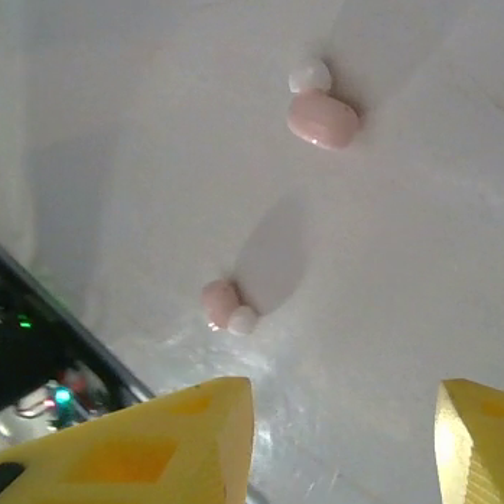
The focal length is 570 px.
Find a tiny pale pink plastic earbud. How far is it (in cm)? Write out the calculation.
Position in the image: (321, 119)
Edges: (292, 73), (340, 147)
Size in pixels = sqrt((340 - 292)^2 + (147 - 73)^2) = 88 px
True size: about 2.6 cm
Depth = focal length * true size / size in pixels = 570 * 2.6 / 88 = 16.8 cm
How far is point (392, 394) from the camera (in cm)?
19.9
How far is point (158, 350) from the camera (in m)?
0.325
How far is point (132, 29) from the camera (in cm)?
22.2
